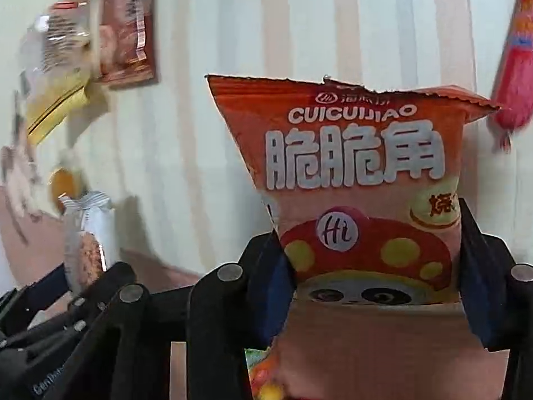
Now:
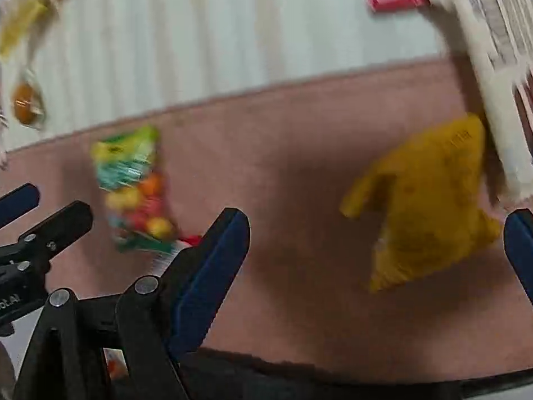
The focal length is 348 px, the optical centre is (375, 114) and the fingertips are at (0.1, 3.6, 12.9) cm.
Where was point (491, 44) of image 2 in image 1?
out of view
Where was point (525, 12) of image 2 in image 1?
out of view
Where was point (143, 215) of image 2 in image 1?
[253, 384]
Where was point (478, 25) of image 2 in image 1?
out of view
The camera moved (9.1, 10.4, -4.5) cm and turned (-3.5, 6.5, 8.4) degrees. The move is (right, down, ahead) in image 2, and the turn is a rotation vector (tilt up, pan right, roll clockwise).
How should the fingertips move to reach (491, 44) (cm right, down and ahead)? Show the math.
In image 1: out of view, so can't triangulate
Depth by eye: about 15.9 cm
Right of the camera: about 5.6 cm
Down from the camera: about -3.4 cm
Offset = (right, down, depth) - fingertips = (5.6, -3.4, 15.9) - (0.1, 3.6, 12.9) = (5.5, -7.0, 3.0) cm
Between the fingers? no
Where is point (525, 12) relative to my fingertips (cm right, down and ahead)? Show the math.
In image 1: out of view, so can't triangulate
Depth by eye: about 15.7 cm
Right of the camera: about 7.5 cm
Down from the camera: about -5.1 cm
Offset = (right, down, depth) - fingertips = (7.5, -5.1, 15.7) - (0.1, 3.6, 12.9) = (7.4, -8.7, 2.8) cm
Between the fingers? no
